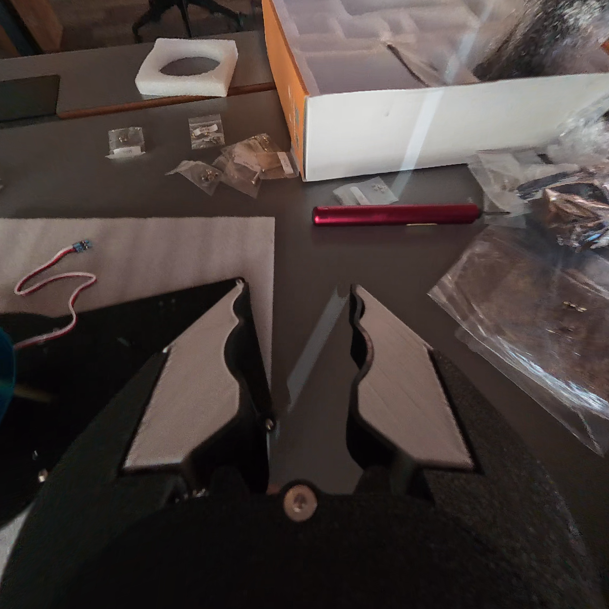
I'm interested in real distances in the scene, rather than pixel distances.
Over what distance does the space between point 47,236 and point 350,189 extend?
30.8cm

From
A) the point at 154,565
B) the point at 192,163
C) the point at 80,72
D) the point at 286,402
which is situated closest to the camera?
the point at 154,565

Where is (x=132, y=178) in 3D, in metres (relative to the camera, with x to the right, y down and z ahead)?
(-0.193, -0.139, 0.329)

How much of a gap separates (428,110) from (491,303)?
19.2cm

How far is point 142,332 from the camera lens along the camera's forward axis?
0.758 ft

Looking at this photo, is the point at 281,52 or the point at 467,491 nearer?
the point at 467,491

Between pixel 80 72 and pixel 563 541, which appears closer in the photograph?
pixel 563 541

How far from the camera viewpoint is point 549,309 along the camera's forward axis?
0.26m

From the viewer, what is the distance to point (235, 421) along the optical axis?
0.226 ft

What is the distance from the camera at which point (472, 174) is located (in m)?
0.33

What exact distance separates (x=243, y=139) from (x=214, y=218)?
0.438ft

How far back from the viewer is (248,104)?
400 millimetres

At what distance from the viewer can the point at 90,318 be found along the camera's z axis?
23.5cm

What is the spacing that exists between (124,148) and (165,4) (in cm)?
226.8

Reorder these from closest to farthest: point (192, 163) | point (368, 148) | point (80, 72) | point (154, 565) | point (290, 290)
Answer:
point (154, 565) < point (290, 290) < point (368, 148) < point (192, 163) < point (80, 72)

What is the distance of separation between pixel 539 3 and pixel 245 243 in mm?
400

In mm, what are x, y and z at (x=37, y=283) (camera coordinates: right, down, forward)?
(-237, -17, 258)

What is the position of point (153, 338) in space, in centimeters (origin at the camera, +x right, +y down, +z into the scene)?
(-12.0, 2.8, 22.9)

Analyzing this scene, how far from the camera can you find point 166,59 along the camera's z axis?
1.432ft

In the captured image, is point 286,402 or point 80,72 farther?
point 80,72

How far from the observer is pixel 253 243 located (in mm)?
286

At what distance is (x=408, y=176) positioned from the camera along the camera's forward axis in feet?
1.11

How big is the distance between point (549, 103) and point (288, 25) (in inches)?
11.76
